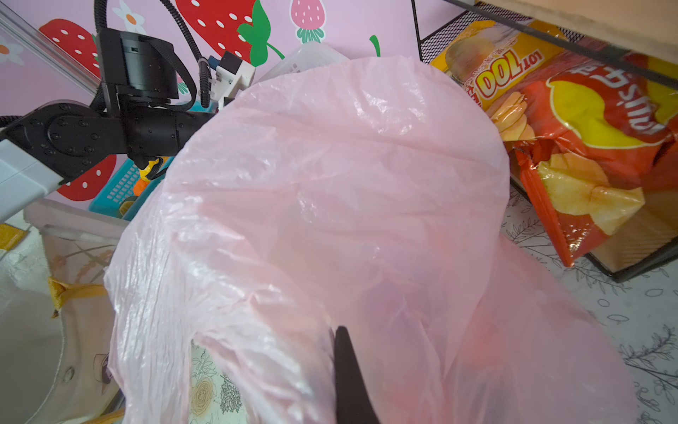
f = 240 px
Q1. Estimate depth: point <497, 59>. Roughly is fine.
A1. 23 cm from the camera.

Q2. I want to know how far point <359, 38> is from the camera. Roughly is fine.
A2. The depth is 45 cm.

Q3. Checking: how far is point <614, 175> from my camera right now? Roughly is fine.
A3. It's roughly 15 cm from the lens.

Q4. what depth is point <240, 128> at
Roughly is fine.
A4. Somewhere near 15 cm.

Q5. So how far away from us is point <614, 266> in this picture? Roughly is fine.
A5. It's roughly 19 cm from the lens.

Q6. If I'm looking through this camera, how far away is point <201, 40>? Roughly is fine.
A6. It's about 52 cm away.

